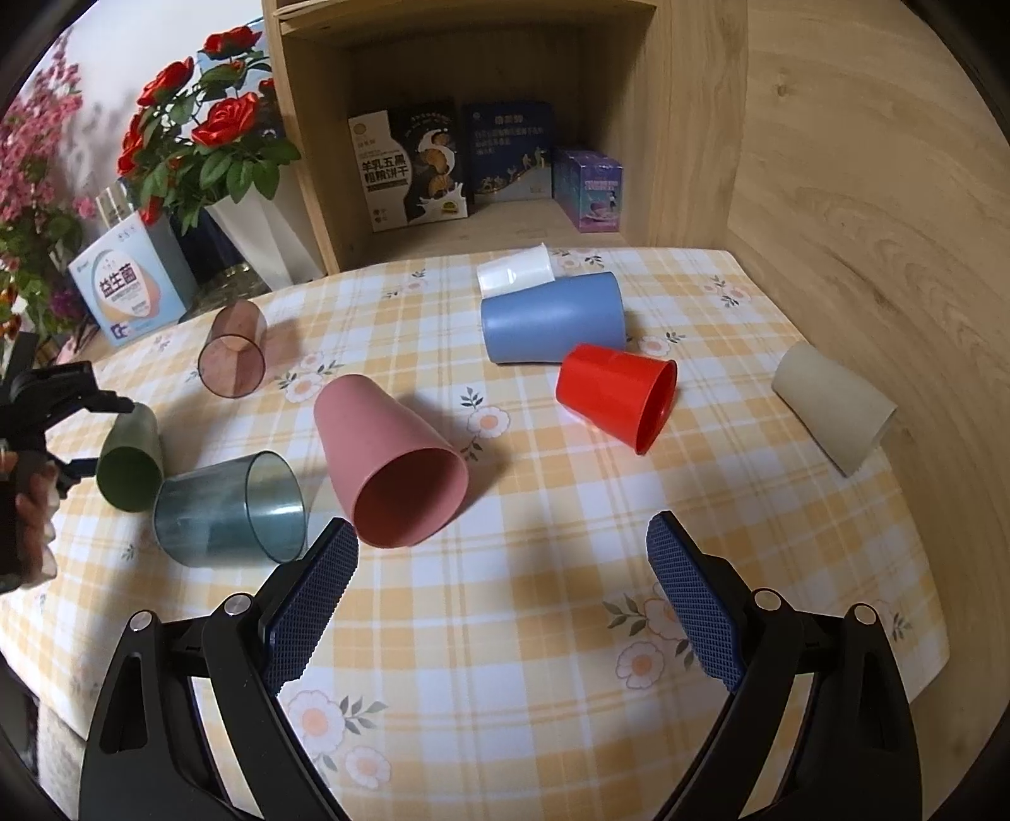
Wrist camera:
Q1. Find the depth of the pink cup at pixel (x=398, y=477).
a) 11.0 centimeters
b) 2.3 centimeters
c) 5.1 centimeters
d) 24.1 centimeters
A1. d)

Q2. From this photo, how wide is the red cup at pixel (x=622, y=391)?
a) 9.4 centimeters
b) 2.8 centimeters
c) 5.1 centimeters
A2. c)

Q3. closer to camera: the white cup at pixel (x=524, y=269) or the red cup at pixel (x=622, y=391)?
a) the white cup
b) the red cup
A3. b)

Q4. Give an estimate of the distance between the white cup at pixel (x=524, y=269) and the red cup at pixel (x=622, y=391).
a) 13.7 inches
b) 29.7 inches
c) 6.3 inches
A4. c)

